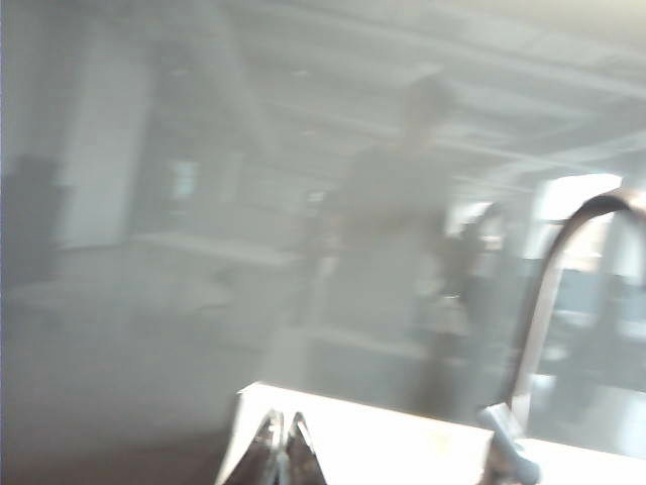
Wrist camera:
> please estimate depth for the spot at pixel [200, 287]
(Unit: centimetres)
Around 62.3 centimetres.
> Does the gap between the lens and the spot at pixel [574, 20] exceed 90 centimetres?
no
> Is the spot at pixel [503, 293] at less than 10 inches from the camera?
no
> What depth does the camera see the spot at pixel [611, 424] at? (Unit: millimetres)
I'd estimate 670 millimetres.
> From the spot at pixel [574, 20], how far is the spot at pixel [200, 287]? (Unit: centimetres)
About 63.0 centimetres apart.
